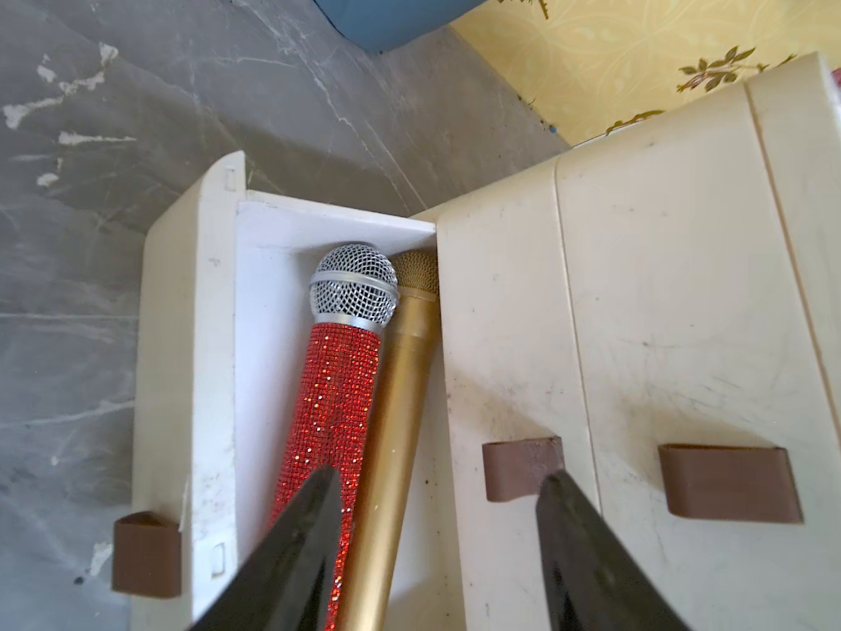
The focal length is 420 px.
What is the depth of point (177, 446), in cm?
14.4
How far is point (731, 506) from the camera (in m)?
0.135
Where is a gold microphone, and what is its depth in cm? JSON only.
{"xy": [415, 326], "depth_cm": 25.4}
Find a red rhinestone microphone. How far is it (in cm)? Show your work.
Location: (353, 285)
Endpoints: (289, 432), (364, 446)
Size in the image = sqrt((364 - 289)^2 + (446 - 432)^2) = 76 px
True size: about 3.8 cm
Depth = focal length * true size / size in the image = 420 * 3.8 / 76 = 21.0 cm
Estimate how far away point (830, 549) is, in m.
0.124
